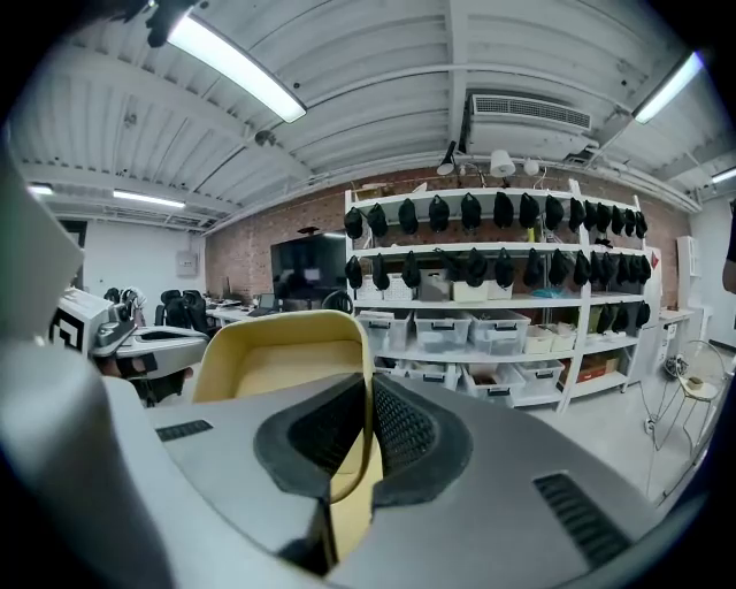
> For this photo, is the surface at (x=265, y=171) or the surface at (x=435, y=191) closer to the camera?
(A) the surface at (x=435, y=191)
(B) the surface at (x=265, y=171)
(A) the surface at (x=435, y=191)
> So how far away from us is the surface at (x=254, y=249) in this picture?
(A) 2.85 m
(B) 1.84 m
(A) 2.85 m
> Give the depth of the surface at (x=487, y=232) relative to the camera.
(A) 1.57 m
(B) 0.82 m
(A) 1.57 m
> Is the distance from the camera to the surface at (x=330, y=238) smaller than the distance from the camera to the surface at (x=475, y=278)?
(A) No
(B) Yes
(A) No
